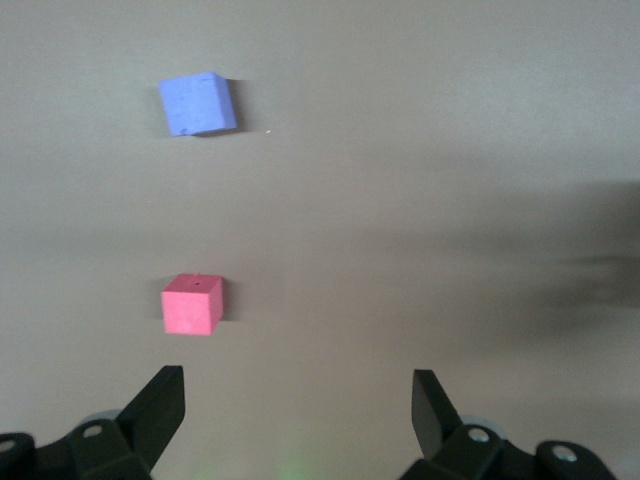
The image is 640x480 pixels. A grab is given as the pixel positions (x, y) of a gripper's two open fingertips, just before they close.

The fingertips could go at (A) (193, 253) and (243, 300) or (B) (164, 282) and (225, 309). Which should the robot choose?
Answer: B

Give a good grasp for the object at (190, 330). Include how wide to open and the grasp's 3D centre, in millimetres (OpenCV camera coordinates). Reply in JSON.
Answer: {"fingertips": [[166, 283], [223, 320]], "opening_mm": 90, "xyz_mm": [-172, 77, 519]}

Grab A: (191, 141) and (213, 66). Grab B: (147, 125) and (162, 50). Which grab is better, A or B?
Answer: A

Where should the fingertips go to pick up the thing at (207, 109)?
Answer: [[192, 70], [208, 140]]

